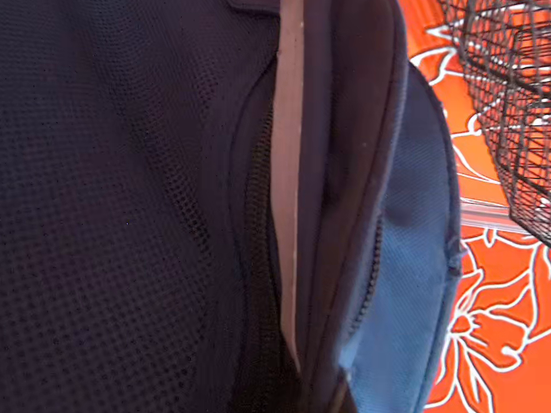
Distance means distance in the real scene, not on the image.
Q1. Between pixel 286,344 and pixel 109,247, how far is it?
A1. About 46 mm

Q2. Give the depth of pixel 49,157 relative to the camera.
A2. About 98 mm

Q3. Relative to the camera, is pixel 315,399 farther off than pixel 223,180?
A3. No

